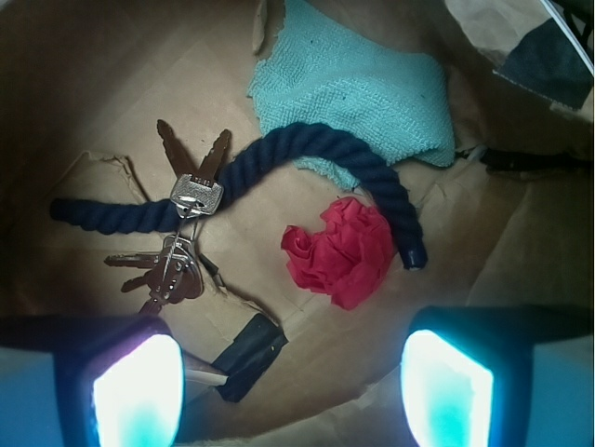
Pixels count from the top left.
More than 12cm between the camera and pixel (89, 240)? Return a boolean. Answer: true
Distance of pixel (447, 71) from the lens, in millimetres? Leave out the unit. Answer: 149
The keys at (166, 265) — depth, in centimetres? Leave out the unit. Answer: 17.3
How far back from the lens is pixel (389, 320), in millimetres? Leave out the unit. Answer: 168
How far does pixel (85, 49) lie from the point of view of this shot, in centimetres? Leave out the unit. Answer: 14.7
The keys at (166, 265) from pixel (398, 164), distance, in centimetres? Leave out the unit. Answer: 14.1
